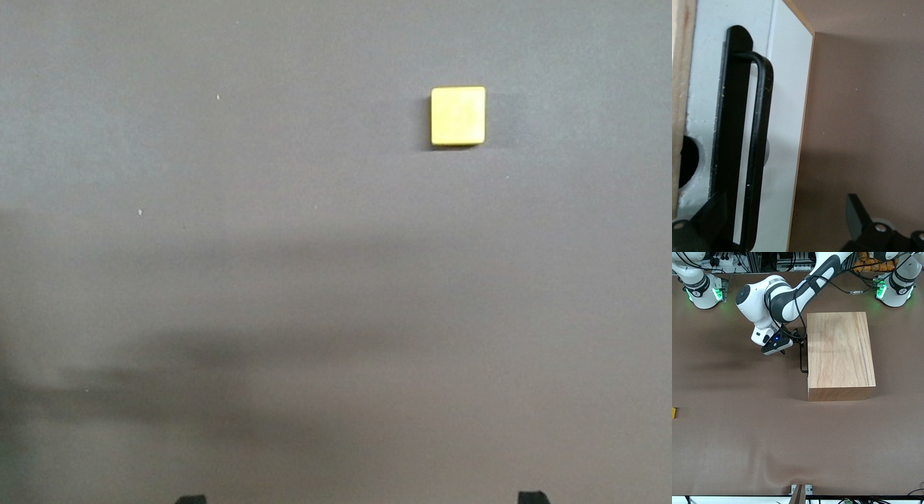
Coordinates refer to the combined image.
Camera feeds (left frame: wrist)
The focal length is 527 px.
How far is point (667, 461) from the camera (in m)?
0.616
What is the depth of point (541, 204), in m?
0.550
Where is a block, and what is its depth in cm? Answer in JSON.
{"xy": [458, 117], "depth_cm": 48.9}
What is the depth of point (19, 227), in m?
0.597
